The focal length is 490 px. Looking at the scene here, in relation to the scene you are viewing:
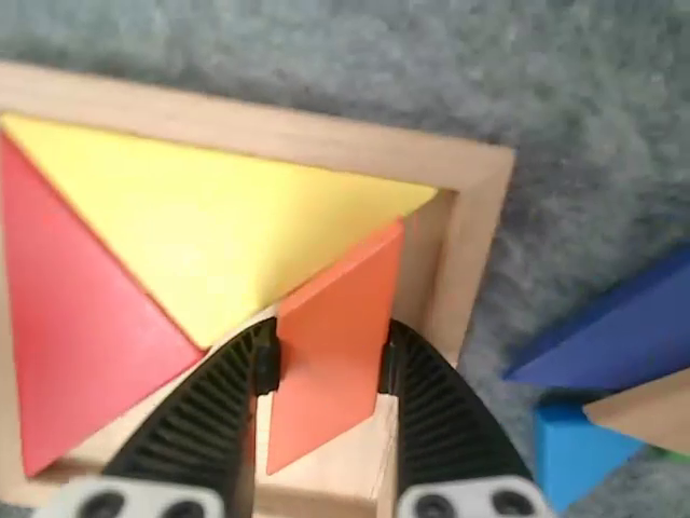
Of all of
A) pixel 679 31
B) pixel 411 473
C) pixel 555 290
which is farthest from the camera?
pixel 555 290

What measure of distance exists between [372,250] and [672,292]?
0.072 m

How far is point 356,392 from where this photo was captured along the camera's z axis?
0.122 metres

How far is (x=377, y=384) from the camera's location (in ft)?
0.397

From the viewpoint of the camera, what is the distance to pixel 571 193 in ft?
0.384

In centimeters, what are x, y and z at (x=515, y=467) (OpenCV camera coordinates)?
(2.9, 3.5, 8.1)

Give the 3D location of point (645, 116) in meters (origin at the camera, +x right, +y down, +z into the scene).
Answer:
(0.068, -0.031, 0.110)

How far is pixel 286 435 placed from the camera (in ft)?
0.421

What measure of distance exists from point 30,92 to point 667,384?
0.163 metres

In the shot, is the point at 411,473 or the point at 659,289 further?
the point at 659,289

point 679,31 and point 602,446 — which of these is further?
point 602,446

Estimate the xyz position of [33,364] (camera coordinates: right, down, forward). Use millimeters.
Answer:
(-81, 29, 131)

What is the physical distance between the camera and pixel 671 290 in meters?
0.116

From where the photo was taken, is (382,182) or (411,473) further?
(382,182)

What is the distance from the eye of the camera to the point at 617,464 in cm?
13.3

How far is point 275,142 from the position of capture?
10.7 cm

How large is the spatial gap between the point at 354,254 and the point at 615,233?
6.4 cm

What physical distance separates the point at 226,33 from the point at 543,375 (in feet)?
0.369

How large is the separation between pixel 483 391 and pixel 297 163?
82mm

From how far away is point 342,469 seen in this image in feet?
0.484

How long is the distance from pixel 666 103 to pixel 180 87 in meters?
0.110

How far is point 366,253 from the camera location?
110mm

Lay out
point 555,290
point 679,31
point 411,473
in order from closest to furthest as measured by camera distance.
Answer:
point 411,473 → point 679,31 → point 555,290
